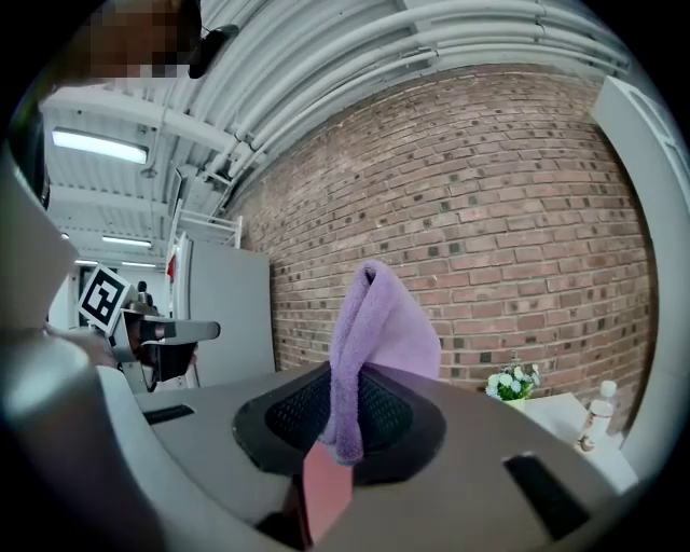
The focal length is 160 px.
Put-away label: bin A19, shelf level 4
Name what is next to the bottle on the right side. A small plant with pale flowers.
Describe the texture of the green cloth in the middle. The cloth is purple, not green; it looks fuzzy.
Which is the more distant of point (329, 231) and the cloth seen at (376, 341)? Point (329, 231).
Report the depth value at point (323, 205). 89.1 cm.
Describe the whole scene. A soft purple cloth is held up in front of a dark mesh-textured area on a grey surface, with a pink gripper tip below it. Behind it are a brick wall, a tall grey panel and a white ceiling with pipes and lights. A small plant with pale flowers and a bottle sit at the right, and a black-and-white square marker is at the left.
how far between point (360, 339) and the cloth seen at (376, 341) 1.3 cm.
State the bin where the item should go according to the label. The item should go in bin A19.
